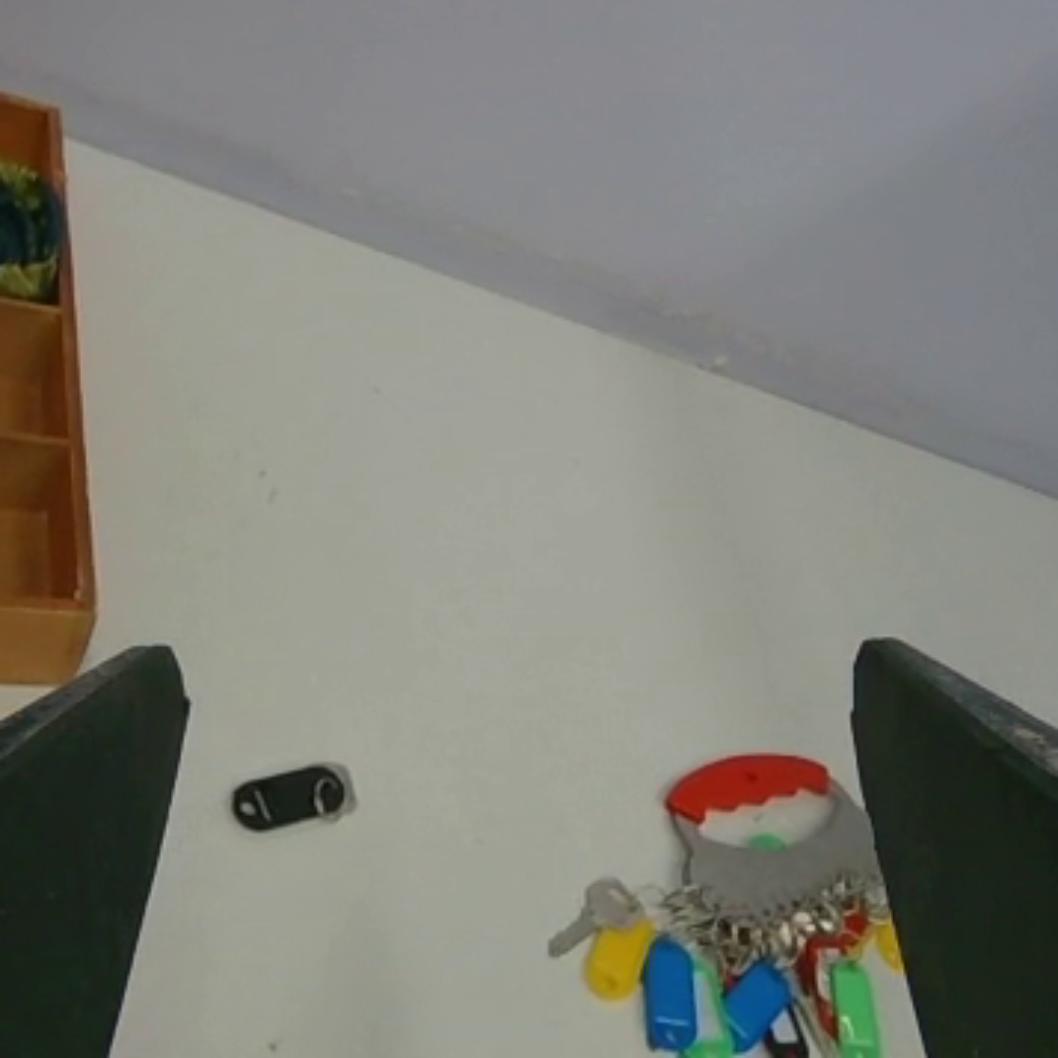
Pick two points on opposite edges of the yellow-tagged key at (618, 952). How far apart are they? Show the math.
Physical span ≈ 3.2 cm
Opposite edges: (605, 996), (627, 926)
Span in the image = sqrt((627 - 605)^2 + (996 - 926)^2) = 73 px
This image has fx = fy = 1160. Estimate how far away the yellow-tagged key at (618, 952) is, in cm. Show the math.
Distance from the camera = focal length * physical span / span in the image = 1160 * 3.2 / 73 = 50.8 cm
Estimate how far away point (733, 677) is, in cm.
65.0
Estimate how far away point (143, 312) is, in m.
0.619
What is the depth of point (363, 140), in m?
0.739
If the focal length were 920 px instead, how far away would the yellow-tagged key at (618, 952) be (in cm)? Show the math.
Distance from the camera = focal length * physical span / span in the image = 920 * 3.2 / 73 = 40.3 cm
